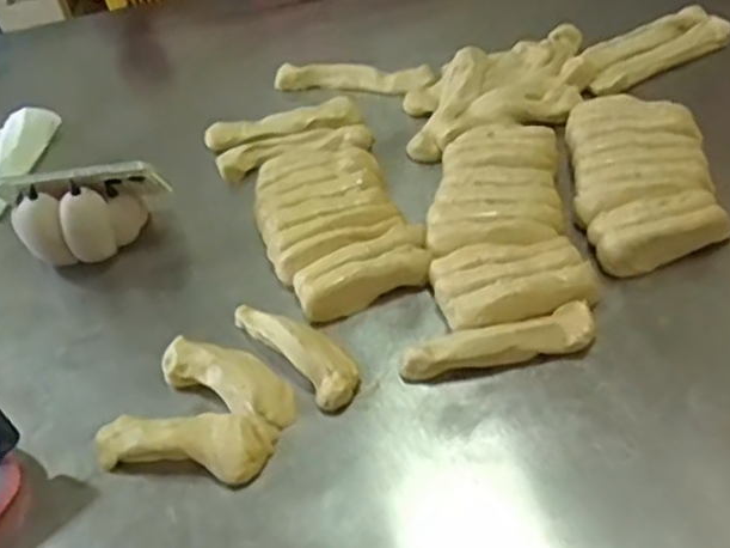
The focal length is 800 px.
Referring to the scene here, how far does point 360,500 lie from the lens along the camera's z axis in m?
0.56

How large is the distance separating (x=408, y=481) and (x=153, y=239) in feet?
1.32

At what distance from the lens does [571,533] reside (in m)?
0.52

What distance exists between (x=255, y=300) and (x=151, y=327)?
0.10m

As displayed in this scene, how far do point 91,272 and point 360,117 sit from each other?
33.8cm

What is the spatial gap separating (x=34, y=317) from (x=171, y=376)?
19.0 cm

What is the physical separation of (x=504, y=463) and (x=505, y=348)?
0.331 ft

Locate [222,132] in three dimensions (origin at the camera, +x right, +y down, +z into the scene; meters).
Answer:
(-0.159, -0.159, 0.892)

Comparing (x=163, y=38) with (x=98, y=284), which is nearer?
(x=98, y=284)

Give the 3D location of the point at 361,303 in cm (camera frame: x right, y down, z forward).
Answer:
(-0.3, 2.4, 66.2)

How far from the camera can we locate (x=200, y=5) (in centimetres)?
116.7

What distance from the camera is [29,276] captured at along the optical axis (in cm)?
79.0

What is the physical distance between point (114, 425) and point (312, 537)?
6.86 inches

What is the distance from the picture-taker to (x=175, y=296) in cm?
75.8

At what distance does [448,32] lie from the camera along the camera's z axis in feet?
3.74

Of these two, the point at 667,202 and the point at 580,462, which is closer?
the point at 580,462

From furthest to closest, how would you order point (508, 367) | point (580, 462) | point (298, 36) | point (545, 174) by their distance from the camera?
1. point (298, 36)
2. point (545, 174)
3. point (508, 367)
4. point (580, 462)

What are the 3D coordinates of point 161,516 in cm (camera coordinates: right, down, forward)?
(-14.3, 17.1, 56.1)

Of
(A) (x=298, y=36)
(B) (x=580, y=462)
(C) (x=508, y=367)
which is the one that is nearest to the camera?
(B) (x=580, y=462)

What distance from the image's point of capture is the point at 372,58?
1.18 meters

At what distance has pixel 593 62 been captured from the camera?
0.90m

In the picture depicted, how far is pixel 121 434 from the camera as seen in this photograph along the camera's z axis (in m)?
0.59

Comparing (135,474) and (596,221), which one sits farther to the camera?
(596,221)
